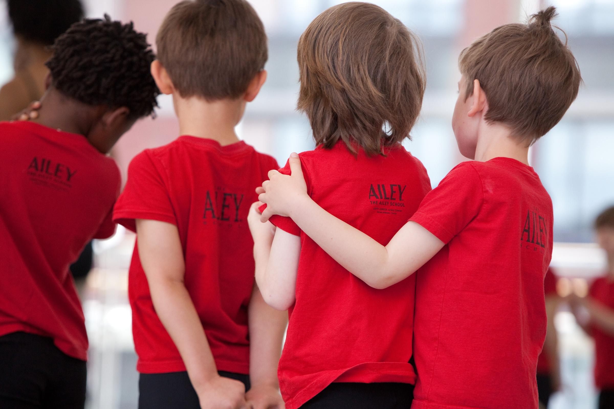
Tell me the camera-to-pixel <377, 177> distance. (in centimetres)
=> Approximately 119.2 cm.
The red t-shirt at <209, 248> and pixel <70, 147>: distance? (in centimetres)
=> My estimate is 30.3 cm.
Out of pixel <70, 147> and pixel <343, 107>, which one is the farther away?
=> Farther: pixel <70, 147>
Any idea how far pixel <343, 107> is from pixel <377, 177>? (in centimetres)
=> Roughly 10.6 cm.
